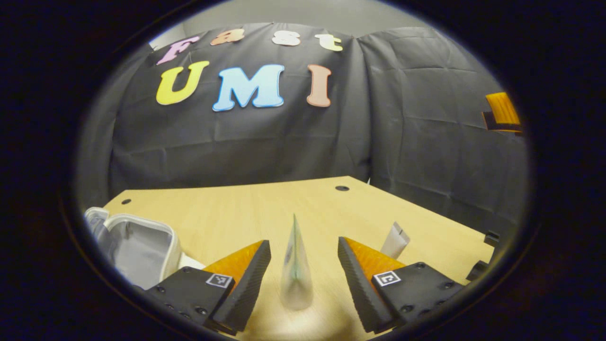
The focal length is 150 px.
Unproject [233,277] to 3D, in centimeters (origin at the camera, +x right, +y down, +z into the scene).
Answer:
(-4.6, 7.8, 6.6)

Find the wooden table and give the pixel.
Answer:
[227, 218]

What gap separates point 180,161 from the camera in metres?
0.677

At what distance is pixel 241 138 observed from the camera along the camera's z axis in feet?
2.524

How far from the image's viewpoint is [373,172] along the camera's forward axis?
91.6 cm

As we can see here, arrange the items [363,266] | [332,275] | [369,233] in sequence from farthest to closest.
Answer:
[369,233], [332,275], [363,266]

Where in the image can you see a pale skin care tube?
(296, 265)

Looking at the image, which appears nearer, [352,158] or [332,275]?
[332,275]

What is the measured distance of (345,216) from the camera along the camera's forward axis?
38.9cm

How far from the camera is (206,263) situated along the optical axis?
7.02 inches

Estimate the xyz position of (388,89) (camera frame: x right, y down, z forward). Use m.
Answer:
(0.552, -0.601, 0.708)

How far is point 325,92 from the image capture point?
833mm

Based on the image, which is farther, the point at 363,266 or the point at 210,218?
the point at 210,218

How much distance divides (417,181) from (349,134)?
22.80 inches

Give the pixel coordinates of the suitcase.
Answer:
(135, 244)

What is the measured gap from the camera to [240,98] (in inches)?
28.10

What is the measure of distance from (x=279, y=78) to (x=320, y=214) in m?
0.862

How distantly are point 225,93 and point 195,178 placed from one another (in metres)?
0.596

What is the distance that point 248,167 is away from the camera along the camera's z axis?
0.820 m

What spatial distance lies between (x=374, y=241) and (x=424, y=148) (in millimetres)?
824
